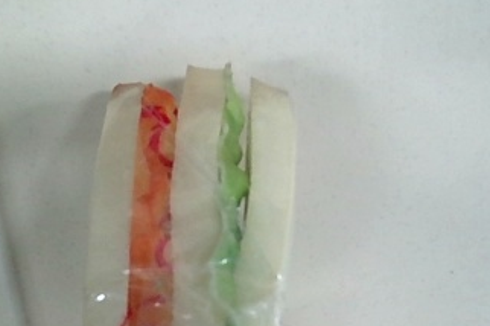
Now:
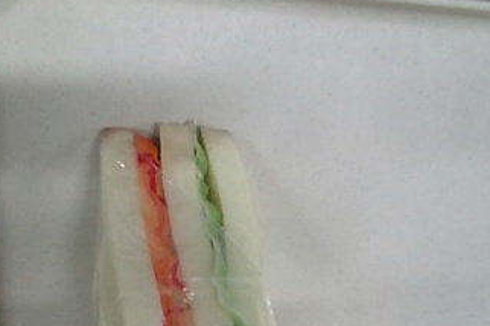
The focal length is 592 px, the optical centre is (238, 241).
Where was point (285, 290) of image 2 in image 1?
[326, 235]
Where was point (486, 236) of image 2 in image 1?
out of view
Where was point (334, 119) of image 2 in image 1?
[355, 35]
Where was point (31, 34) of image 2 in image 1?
out of view
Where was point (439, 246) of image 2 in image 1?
out of view
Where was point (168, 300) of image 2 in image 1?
moved
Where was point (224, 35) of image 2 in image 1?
out of view
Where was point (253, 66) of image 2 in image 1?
out of view
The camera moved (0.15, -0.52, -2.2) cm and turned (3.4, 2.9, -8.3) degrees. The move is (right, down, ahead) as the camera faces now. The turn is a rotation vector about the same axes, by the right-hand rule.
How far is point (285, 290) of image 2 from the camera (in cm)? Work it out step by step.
Match in image 1: (326, 235)
Lens distortion: small
With the camera's turn undone = (326, 235) rotated by (-3.4, -2.9, 8.3) degrees = (293, 281)
Shift in y = 281 - 290 = -9 px, too small to triangulate
Estimated depth ≈ 24.5 cm
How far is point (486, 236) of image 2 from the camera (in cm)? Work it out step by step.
Match in image 1: out of view, so can't triangulate
Estimated depth ≈ 24.9 cm
